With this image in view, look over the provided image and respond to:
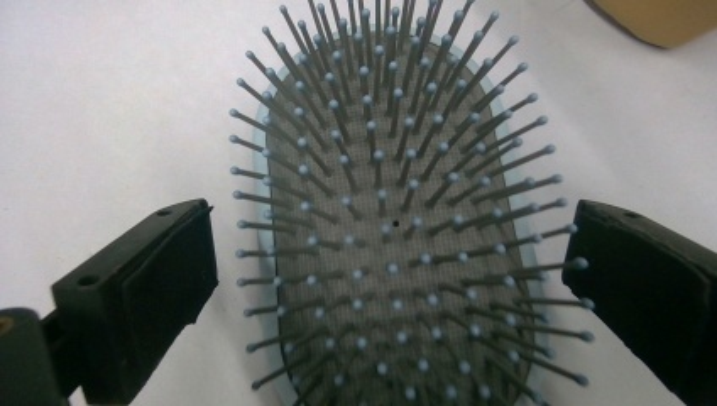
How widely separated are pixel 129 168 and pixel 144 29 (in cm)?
5.2

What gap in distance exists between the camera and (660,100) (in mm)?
119

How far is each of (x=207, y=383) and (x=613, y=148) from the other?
0.144 meters

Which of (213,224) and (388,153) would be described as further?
(213,224)

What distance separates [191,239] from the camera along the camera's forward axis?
0.260 feet

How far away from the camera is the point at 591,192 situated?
11.4 centimetres

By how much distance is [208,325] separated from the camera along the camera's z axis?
0.110 metres

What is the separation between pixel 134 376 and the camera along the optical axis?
0.200ft

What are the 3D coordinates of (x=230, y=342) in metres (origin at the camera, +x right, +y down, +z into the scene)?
(-0.038, 0.042, 0.110)

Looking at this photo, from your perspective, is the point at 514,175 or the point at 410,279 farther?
the point at 514,175

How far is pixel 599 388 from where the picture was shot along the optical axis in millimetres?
103

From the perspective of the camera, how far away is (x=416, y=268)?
8.1 centimetres

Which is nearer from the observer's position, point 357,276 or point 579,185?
point 357,276

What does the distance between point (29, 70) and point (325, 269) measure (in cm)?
13.3

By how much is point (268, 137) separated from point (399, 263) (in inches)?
1.93

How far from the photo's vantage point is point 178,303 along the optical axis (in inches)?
2.92

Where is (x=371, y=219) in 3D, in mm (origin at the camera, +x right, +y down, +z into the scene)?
(3, 4, 84)
